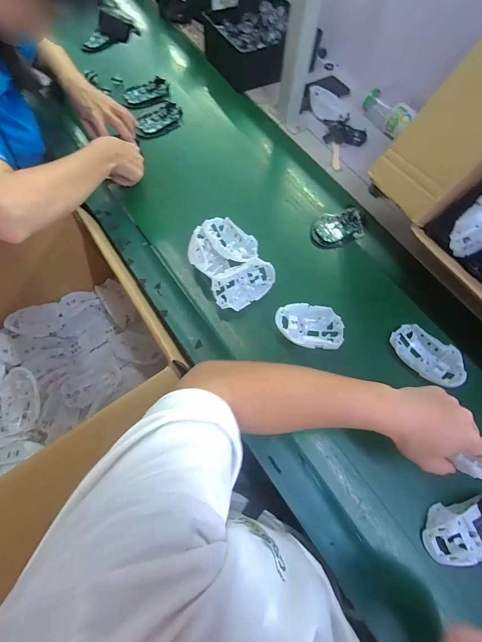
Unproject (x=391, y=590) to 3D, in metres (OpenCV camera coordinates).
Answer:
(0.191, 0.341, 0.406)

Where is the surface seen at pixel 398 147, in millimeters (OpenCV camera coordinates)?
(270, -297, 527)

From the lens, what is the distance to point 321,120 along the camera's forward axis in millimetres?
723

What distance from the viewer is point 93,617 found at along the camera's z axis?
142 millimetres

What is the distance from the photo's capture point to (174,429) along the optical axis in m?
0.265

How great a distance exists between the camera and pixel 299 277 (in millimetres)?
633

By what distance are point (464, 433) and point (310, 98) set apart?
74.6cm

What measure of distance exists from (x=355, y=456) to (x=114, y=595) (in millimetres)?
384

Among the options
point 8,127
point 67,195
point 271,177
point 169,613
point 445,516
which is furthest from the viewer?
point 271,177

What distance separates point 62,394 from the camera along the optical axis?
0.658 m

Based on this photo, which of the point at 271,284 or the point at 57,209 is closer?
the point at 57,209

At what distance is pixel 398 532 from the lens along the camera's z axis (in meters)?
0.423

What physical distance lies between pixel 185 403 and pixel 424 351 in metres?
0.418

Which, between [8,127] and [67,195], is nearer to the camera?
[67,195]

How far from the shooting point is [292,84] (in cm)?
63.7

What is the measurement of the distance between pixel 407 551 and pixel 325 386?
0.256 meters

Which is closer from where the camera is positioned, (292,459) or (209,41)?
(292,459)

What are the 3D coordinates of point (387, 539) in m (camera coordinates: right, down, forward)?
(0.194, 0.289, 0.422)

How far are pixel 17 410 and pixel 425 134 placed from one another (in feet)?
2.826

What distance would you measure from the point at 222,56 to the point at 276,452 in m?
0.892

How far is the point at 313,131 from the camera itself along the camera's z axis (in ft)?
2.376

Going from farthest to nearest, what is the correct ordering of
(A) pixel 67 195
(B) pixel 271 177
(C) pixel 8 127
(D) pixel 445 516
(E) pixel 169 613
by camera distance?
(B) pixel 271 177
(C) pixel 8 127
(A) pixel 67 195
(D) pixel 445 516
(E) pixel 169 613

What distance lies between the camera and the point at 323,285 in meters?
0.602
